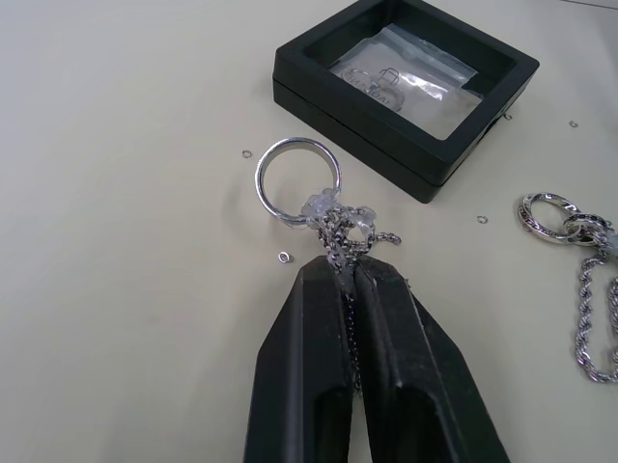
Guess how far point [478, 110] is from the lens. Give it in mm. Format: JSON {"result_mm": 123}
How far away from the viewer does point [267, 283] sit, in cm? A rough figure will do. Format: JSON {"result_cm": 11}
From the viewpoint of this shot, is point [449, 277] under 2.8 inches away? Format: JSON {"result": false}
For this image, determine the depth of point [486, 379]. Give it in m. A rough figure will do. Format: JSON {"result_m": 0.10}
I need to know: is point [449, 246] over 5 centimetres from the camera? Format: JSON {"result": true}
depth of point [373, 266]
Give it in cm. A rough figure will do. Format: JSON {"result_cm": 9}
